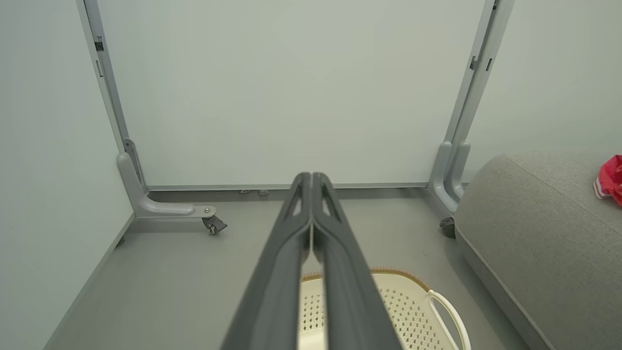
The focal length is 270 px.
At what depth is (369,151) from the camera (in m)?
0.864

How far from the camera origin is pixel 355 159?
2.863 ft

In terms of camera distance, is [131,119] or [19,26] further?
[131,119]

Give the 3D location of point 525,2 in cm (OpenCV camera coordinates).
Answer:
(56.9, -45.6, 69.3)

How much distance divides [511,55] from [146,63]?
99.0 centimetres

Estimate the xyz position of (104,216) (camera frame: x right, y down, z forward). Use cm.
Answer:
(-46.0, 9.4, 58.6)

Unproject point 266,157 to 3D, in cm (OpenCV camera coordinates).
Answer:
(-13.5, -5.4, 82.8)

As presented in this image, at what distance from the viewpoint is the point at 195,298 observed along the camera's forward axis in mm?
614

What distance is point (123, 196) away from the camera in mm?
659

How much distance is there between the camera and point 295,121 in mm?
781

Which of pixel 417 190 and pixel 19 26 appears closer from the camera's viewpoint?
pixel 19 26

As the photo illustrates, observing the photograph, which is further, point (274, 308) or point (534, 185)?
point (534, 185)

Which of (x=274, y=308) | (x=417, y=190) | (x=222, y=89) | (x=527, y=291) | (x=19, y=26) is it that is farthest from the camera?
(x=417, y=190)

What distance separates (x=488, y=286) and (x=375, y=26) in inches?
26.52

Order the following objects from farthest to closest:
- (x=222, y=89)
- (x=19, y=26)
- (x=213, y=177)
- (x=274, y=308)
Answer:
1. (x=213, y=177)
2. (x=222, y=89)
3. (x=19, y=26)
4. (x=274, y=308)

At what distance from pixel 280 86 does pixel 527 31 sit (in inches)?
27.60

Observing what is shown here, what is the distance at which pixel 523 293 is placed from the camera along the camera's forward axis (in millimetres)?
510

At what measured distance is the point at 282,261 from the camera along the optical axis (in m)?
0.070

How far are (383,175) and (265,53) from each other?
531 millimetres

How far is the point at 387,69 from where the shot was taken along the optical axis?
29.14 inches

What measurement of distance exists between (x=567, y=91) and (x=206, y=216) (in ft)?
3.847

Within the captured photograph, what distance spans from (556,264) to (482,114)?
54.0 cm

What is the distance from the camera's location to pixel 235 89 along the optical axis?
0.711 metres
